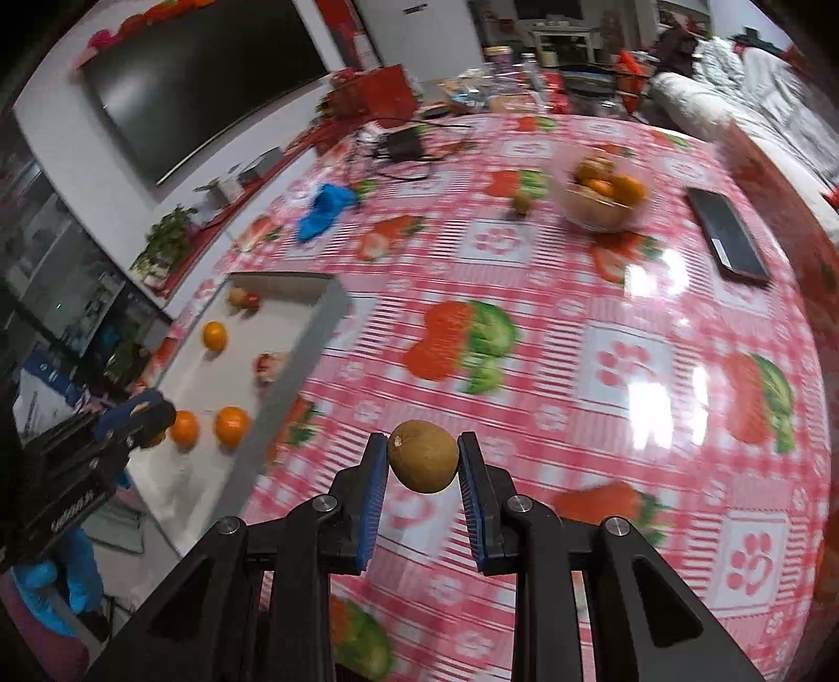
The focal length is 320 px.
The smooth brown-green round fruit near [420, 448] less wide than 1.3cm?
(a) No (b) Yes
a
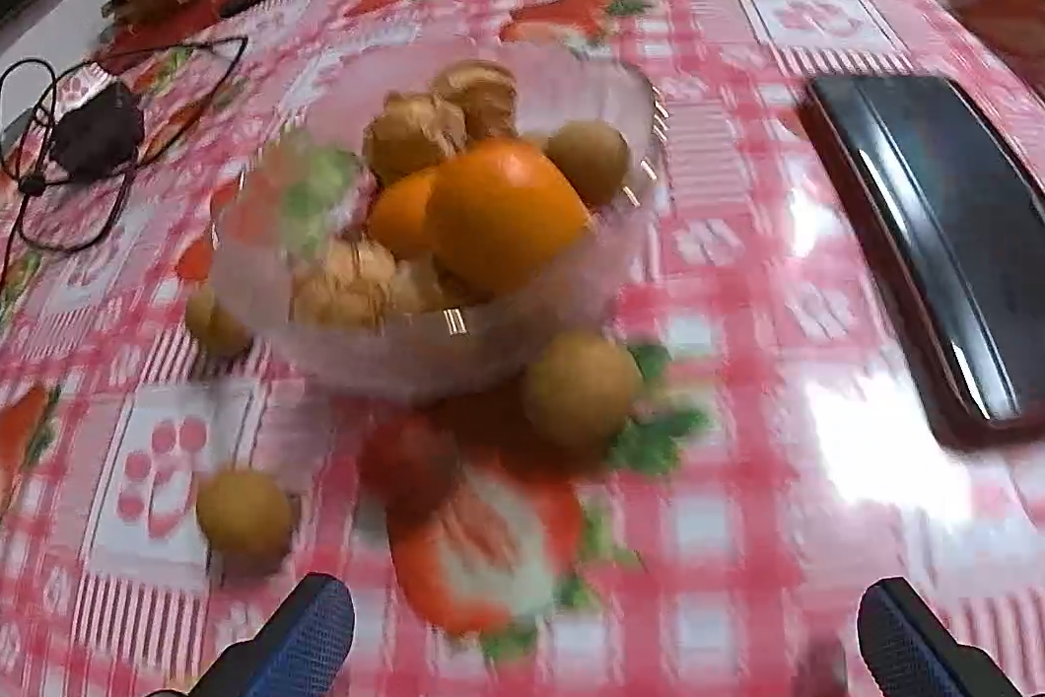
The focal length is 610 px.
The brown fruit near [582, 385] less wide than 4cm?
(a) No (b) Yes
b
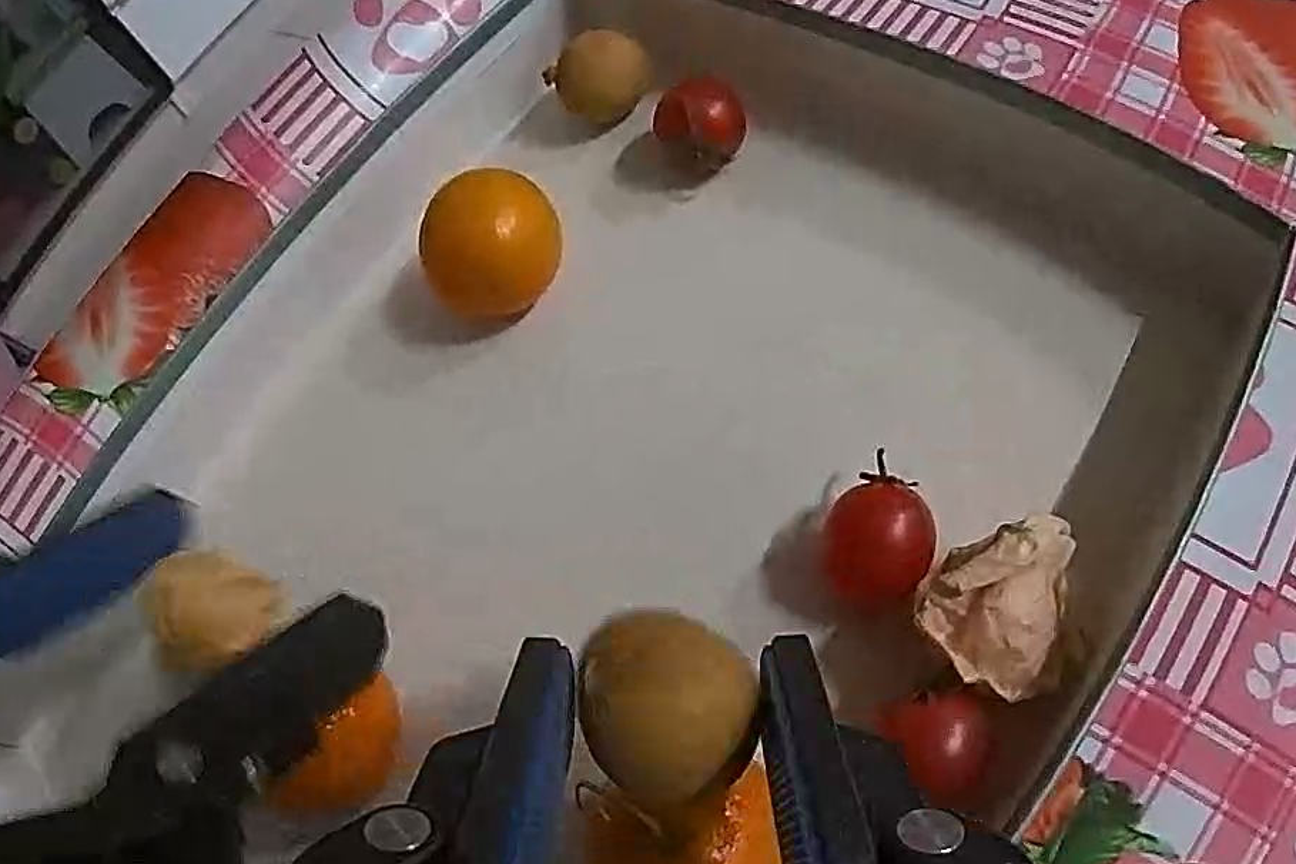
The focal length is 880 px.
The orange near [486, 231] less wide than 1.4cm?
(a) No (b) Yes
a
